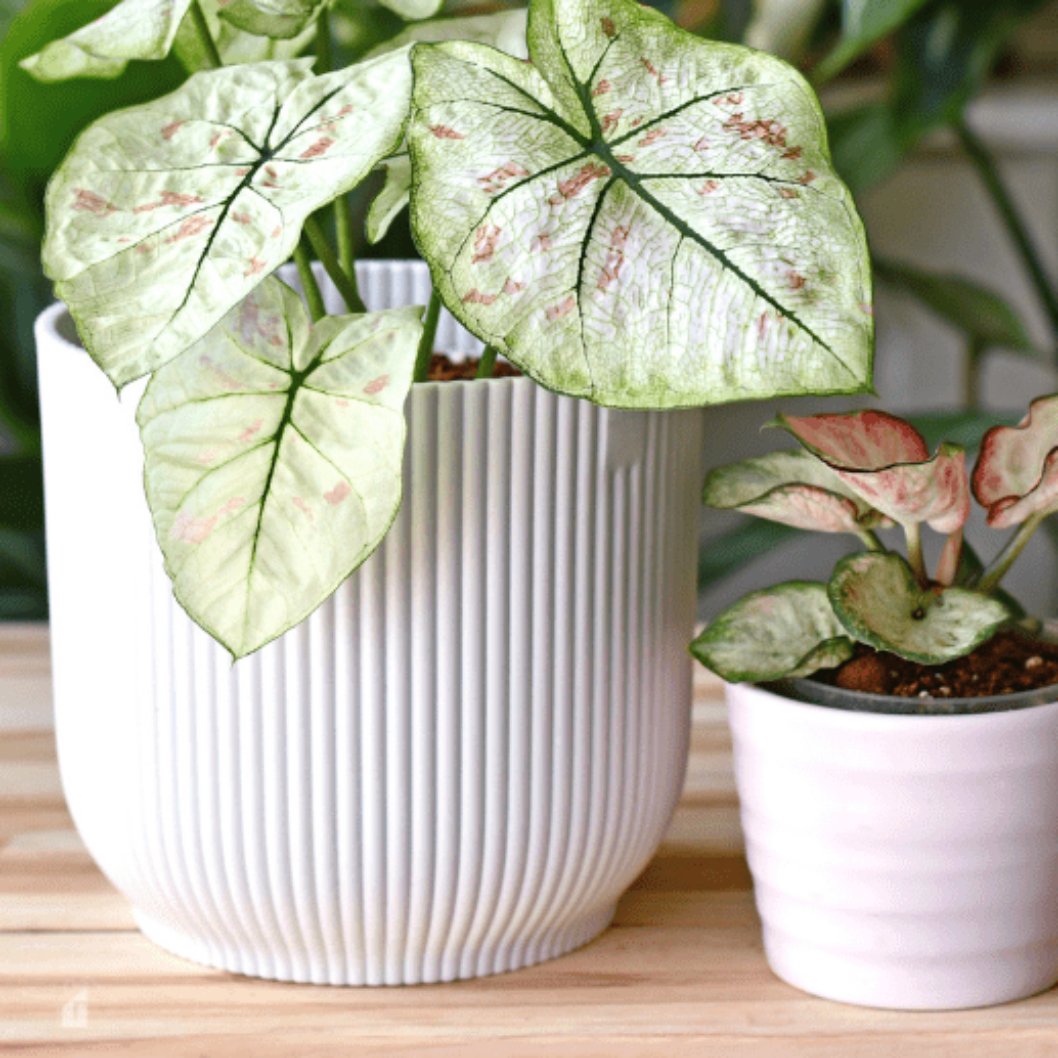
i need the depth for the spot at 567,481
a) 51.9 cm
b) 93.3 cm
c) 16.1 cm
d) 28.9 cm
a) 51.9 cm
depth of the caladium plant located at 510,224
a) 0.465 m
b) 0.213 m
a) 0.465 m
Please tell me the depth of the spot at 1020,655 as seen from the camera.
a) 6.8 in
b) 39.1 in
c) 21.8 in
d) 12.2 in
c) 21.8 in
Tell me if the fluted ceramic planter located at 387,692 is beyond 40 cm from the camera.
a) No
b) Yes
b) Yes
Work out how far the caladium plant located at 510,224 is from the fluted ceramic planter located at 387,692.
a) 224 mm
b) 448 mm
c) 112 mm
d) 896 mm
c) 112 mm
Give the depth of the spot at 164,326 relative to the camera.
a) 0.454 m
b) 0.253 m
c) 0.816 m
a) 0.454 m
